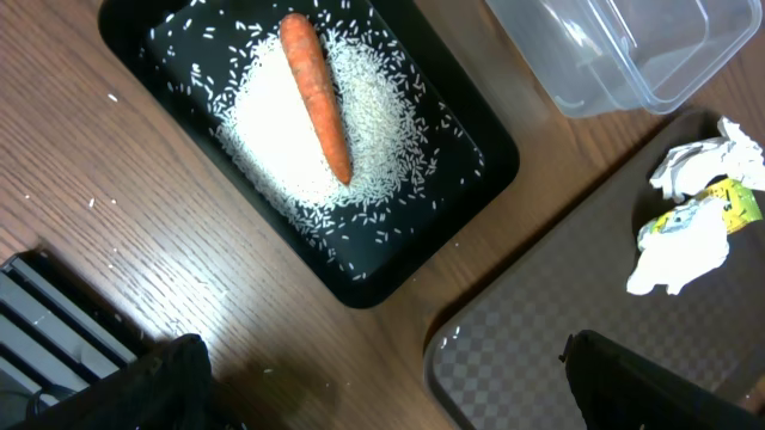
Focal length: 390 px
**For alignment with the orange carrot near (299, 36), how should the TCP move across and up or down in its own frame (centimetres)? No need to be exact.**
left: 6 centimetres, up: 7 centimetres

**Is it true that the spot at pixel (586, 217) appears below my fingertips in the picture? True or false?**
false

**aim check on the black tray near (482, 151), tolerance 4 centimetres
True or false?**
false

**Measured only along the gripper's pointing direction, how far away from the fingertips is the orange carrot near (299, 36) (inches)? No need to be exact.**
9 inches

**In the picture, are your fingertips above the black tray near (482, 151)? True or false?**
false

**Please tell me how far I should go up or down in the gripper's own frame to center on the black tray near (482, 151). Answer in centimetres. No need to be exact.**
down: 3 centimetres

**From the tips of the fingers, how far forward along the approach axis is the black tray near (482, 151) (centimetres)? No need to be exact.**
26 centimetres

